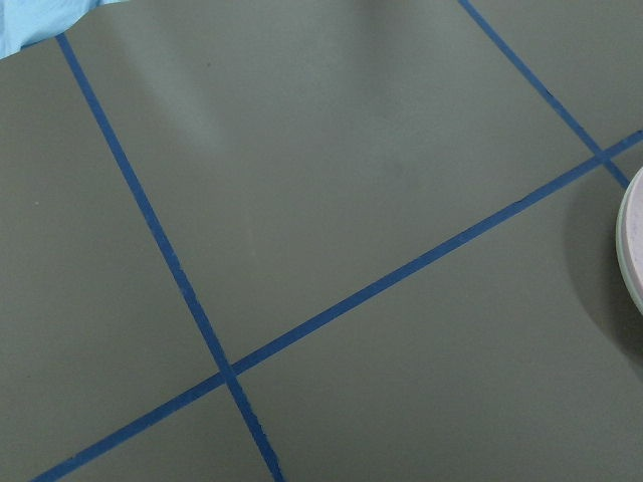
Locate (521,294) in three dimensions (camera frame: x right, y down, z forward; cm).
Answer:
(17.3, 4.4, 40.5)

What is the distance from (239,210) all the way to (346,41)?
0.22m

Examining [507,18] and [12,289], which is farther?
[507,18]

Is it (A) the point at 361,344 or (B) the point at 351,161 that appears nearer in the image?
(A) the point at 361,344

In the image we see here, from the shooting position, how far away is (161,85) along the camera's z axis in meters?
0.47

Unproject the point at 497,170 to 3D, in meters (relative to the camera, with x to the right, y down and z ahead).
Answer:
(0.167, -0.070, 0.443)

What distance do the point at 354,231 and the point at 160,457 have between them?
0.798 feet

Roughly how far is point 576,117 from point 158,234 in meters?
0.42

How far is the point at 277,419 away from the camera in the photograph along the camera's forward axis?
0.37 meters

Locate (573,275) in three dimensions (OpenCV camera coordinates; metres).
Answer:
(0.221, 0.028, 0.410)

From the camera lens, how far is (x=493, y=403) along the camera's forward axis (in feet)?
1.24

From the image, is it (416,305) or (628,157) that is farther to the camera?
(628,157)

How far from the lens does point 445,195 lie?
435 millimetres

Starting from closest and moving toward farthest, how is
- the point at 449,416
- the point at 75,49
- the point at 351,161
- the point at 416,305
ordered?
1. the point at 449,416
2. the point at 416,305
3. the point at 351,161
4. the point at 75,49

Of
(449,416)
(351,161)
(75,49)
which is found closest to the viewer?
(449,416)

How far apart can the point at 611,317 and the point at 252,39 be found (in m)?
0.43

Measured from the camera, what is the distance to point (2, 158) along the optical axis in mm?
445

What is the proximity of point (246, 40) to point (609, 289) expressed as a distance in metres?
0.42

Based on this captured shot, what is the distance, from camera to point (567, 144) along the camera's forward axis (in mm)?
453

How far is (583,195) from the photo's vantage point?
0.43 m

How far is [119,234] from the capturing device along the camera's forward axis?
0.42 meters

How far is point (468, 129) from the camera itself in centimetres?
45.8

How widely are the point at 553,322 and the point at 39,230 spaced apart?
45.9 centimetres
